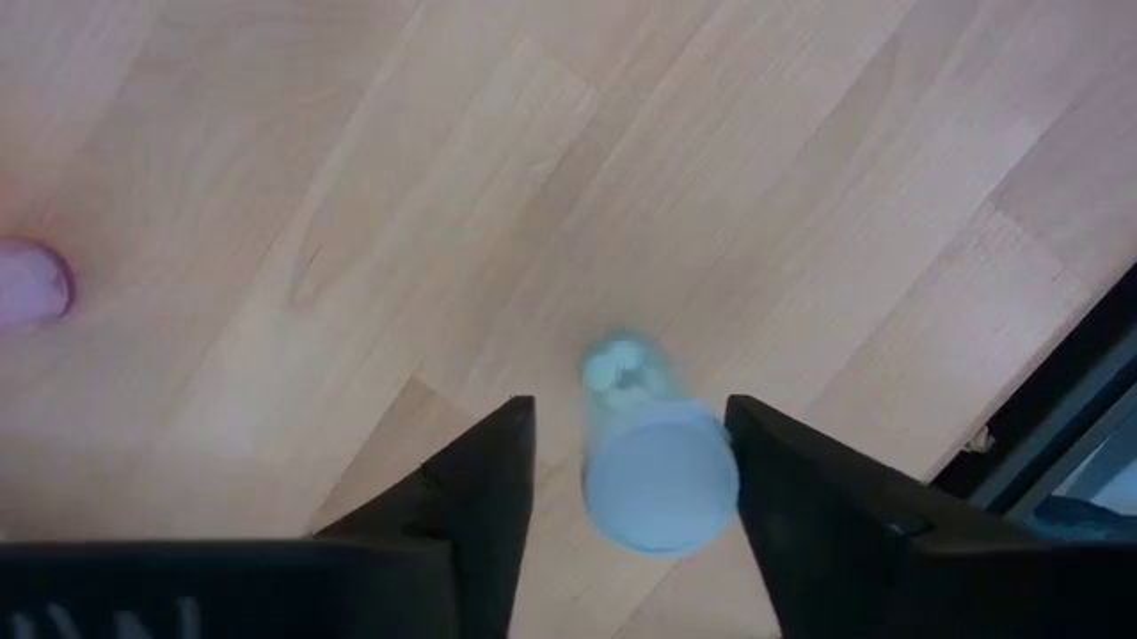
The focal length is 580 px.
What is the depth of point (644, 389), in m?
0.14
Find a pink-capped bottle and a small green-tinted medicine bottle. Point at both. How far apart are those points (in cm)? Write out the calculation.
Pink-capped bottle: at (31, 286), depth ≈ 13.8 cm
Small green-tinted medicine bottle: at (649, 465), depth ≈ 9.6 cm
Difference in the image plane ≈ 14.8 cm
Depth difference = 13.8 - 9.6 = 4.2 cm
Straight-line distance = sqrt(difference in the image plane^2 + depth difference^2) = sqrt(14.8^2 + 4.2^2) = 15.4 cm
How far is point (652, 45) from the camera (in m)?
0.14
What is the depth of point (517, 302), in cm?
15.0
